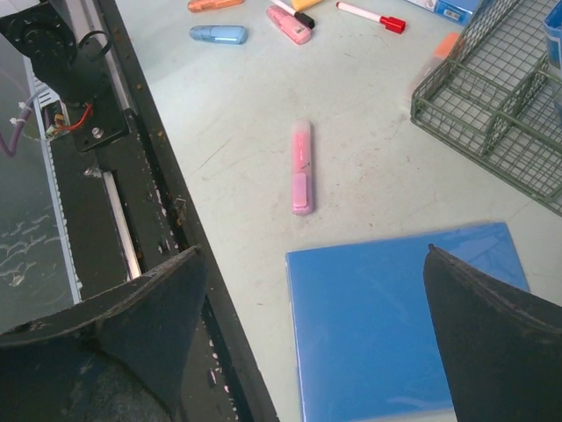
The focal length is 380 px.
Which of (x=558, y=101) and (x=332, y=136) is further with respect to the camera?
(x=332, y=136)

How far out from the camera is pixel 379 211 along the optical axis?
0.403m

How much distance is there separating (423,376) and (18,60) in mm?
726

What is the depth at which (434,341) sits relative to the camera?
337 millimetres

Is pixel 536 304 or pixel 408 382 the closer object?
pixel 536 304

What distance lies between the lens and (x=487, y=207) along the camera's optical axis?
0.377 meters

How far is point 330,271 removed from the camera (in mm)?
378

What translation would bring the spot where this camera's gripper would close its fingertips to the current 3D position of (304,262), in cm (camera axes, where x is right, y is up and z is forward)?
(1.1, -3.5, 23.7)

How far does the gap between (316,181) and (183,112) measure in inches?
8.41

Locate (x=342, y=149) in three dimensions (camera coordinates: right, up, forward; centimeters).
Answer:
(7.3, 7.3, 44.2)

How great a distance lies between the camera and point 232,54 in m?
0.539

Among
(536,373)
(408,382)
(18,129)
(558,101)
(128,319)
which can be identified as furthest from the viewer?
(18,129)

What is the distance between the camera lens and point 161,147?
515 millimetres

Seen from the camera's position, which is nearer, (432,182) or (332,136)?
(432,182)

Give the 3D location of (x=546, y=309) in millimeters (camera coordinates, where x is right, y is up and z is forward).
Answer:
(61, -23, 81)

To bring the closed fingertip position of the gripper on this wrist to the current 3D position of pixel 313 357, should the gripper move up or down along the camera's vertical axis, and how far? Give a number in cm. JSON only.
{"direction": "down", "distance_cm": 11.8}

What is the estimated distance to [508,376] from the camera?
7.9 cm

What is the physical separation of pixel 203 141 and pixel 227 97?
0.072 m

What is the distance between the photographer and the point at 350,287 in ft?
1.213

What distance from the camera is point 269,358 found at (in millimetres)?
373

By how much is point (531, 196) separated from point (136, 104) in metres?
0.515

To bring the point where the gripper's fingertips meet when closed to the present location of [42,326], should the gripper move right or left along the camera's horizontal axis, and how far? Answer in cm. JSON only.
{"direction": "left", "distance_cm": 6.1}

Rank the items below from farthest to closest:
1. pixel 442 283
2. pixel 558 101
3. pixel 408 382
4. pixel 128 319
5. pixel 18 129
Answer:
1. pixel 18 129
2. pixel 558 101
3. pixel 408 382
4. pixel 442 283
5. pixel 128 319

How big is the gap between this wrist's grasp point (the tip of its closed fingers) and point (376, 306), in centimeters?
23.6

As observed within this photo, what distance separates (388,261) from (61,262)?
1.231 ft

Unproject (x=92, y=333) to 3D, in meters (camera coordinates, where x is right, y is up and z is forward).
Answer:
(-0.036, -0.024, 0.077)

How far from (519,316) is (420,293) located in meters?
0.296
